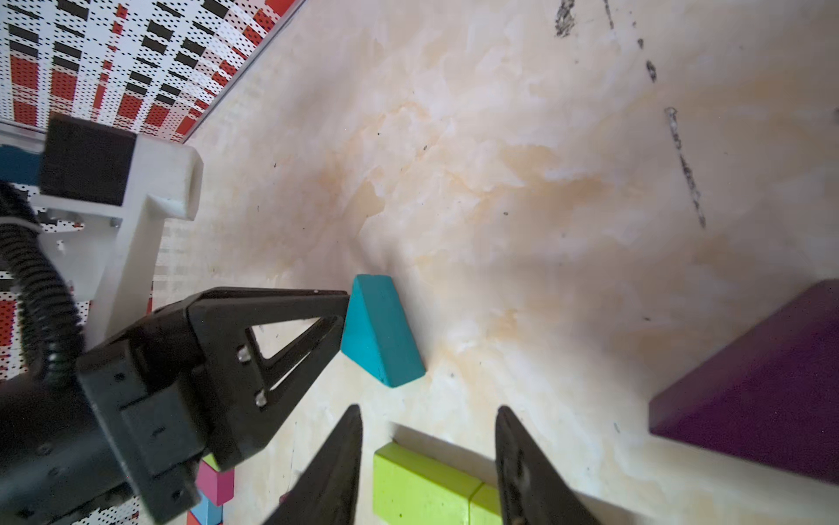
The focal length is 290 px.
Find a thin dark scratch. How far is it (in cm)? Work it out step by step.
Pixel: (671, 112)
Opposite edges: (669, 107), (704, 228)
Apparent span = √((704 - 669)² + (228 - 107)²) = 126 px
Actual span ≈ 4.3 cm
Depth = focal length · actual span / apparent span = 290 · 4.3 / 126 = 9.9 cm
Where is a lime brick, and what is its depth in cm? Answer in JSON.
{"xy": [424, 493], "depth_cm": 14.0}
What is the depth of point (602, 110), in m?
0.12
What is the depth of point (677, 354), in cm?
10.1
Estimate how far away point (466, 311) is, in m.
0.15
